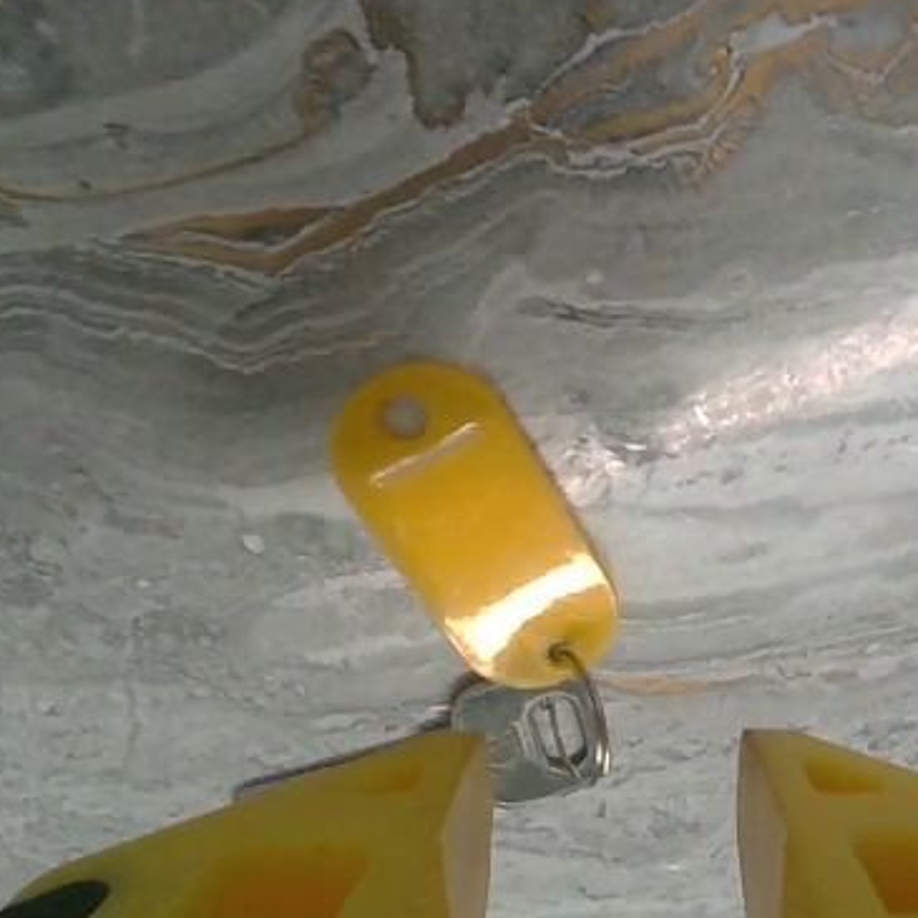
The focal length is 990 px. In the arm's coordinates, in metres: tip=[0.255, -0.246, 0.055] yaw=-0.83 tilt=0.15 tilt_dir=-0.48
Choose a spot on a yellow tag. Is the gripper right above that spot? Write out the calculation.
Yellow tag: pixel (474, 524)
Going straight down, the gripper lands at: (571, 587)
Offset right in the image: about -0.011 m
Offset up in the image: about 0.010 m
Image right, in the arm's axes = (cos(yaw), sin(yaw)) = (cos(-0.83), sin(-0.83)) = (0.675, -0.738)
Image up, in the arm's axes = (-sin(yaw), cos(yaw)) = (0.738, 0.675)
Move = offset right * image right + offset up * image up = -0.011 * (0.675, -0.738) + 0.010 * (0.738, 0.675) = (0.000, 0.015) m
Goal = tip + move = (0.255, -0.246) + (0.000, 0.015) = (0.255, -0.231) m
Distance to move = sqrt(0.000^2 + 0.015^2) = 0.015 m
Lined up (within 0.02 m)? 0.015 < 0.02, so yes
